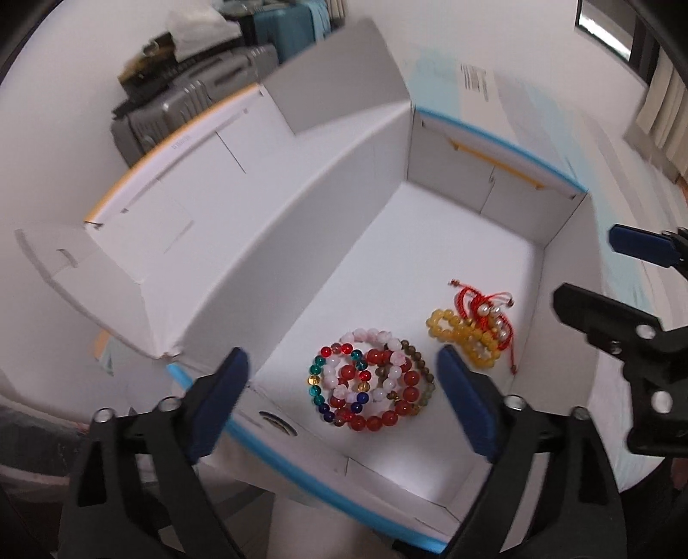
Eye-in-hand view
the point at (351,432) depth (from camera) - 0.207 metres
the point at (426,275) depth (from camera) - 0.278 metres
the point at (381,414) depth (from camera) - 0.209 metres
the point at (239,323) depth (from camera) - 0.181 metres
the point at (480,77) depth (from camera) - 0.628 metres
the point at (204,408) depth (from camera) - 0.070 metres
